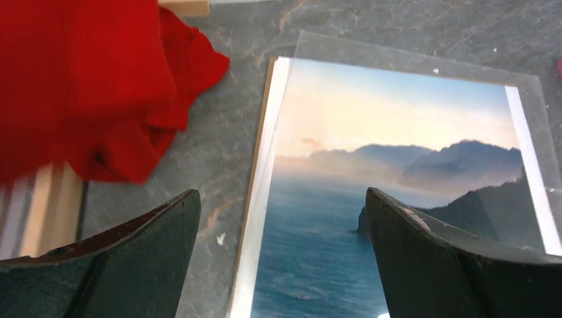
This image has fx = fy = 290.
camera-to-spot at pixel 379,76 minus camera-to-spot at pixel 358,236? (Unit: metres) 0.080 m
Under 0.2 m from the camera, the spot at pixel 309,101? no
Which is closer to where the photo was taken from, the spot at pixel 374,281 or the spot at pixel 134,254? the spot at pixel 134,254
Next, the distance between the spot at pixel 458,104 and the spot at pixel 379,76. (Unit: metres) 0.097 m
